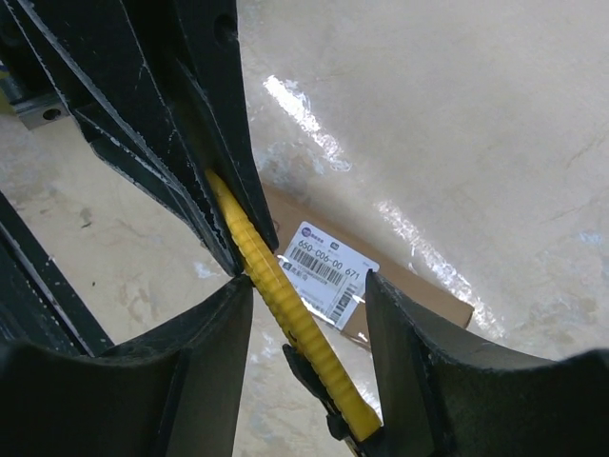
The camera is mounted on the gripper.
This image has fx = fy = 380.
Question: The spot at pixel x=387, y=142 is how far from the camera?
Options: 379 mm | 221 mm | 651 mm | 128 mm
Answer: 379 mm

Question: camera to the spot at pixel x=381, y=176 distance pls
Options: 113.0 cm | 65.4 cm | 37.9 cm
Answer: 37.9 cm

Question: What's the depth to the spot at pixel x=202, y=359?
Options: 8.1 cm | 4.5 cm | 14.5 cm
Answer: 8.1 cm

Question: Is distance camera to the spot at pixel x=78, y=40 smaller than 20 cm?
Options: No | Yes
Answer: Yes

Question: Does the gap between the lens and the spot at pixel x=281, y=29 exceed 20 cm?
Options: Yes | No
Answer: Yes

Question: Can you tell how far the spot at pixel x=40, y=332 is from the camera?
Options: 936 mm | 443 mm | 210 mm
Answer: 443 mm

